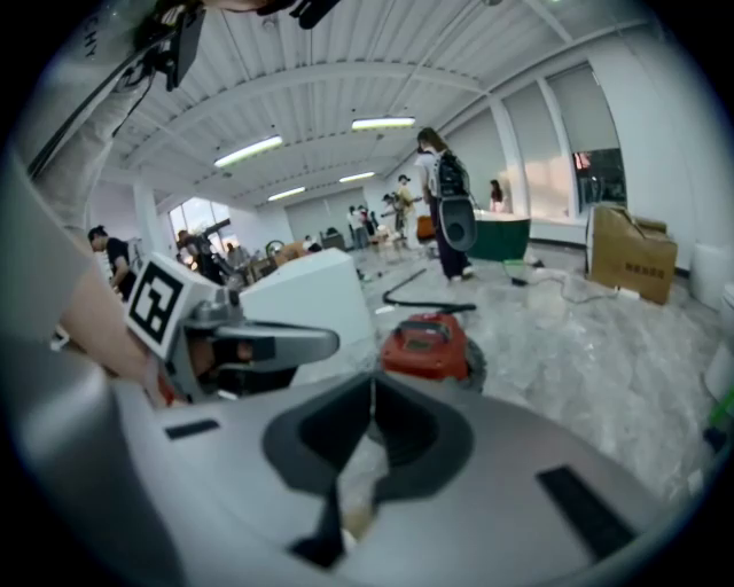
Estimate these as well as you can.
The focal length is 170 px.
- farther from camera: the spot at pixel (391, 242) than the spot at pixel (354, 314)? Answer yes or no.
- Yes.
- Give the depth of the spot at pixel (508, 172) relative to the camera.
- Approx. 2.19 metres.
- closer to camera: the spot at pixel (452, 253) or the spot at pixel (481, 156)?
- The spot at pixel (452, 253).
